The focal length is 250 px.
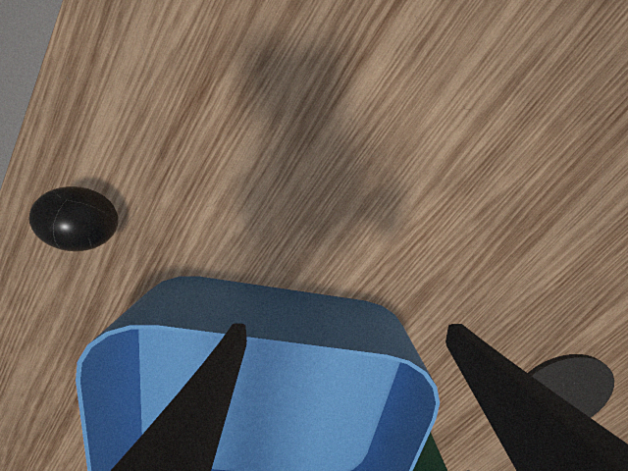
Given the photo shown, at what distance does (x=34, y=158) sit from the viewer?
16.4 centimetres

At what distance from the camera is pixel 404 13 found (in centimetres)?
14.6

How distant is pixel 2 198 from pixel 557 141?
1.230 feet

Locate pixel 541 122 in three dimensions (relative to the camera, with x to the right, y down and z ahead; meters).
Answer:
(0.148, -0.074, 0.166)

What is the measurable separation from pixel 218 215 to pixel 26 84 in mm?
1065

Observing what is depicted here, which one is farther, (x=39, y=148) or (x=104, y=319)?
(x=104, y=319)

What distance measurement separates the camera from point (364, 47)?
150 millimetres

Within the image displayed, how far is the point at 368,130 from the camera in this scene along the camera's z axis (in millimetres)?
165

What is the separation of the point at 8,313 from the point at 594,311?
18.70 inches

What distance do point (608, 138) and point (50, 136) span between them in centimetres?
36.4

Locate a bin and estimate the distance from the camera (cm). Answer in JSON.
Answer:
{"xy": [274, 382], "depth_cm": 22.4}

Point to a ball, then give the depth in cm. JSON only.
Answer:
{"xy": [74, 219], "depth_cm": 14.1}

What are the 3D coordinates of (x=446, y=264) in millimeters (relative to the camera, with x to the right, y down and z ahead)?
(103, 22, 197)

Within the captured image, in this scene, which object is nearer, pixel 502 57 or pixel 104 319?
pixel 502 57

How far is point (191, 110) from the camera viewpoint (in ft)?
0.518

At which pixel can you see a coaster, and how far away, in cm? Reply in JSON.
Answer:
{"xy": [577, 381], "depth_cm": 23.3}

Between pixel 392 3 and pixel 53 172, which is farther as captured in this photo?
pixel 53 172

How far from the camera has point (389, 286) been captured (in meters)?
0.201

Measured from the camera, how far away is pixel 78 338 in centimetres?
20.7

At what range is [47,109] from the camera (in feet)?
0.510
